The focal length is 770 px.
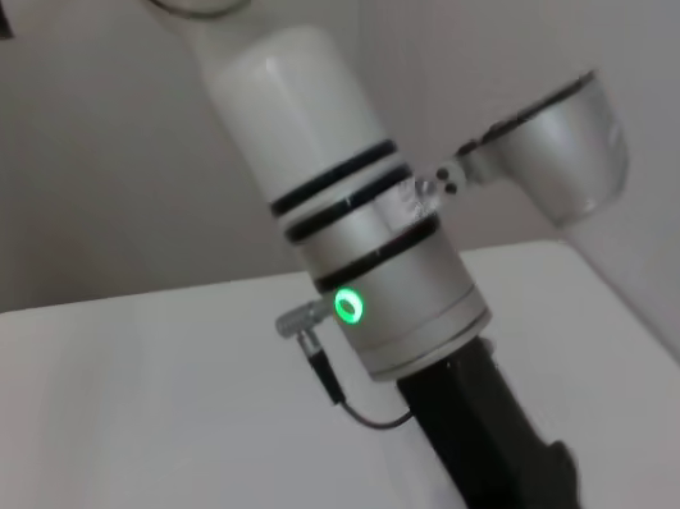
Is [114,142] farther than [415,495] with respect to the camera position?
Yes

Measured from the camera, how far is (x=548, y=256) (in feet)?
2.606

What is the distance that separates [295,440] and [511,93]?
501 millimetres

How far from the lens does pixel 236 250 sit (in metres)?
1.522

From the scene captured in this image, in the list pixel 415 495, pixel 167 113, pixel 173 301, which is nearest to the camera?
pixel 415 495

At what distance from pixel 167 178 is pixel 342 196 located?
115.7cm

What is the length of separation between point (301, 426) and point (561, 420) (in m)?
0.200

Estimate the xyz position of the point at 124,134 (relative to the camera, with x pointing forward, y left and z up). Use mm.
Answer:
(1379, 376, 209)

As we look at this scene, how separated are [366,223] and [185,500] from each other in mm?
306

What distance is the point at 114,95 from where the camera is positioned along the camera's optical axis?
1.332 m

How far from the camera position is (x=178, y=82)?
1318mm

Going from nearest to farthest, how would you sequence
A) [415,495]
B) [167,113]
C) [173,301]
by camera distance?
[415,495] < [173,301] < [167,113]

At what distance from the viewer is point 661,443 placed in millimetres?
571

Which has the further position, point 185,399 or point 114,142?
point 114,142

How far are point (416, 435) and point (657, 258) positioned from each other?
274mm

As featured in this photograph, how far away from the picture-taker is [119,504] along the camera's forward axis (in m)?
0.539

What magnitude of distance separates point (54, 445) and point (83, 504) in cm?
6.8

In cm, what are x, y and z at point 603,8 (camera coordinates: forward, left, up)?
(68.3, -23.2, 21.6)

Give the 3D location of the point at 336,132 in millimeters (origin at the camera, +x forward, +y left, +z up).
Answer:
(326, 2, 51)

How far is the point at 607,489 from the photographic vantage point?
537 mm

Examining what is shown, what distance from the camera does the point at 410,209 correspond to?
329mm

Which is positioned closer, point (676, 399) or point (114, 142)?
point (676, 399)

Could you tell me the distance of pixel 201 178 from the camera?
1432 millimetres
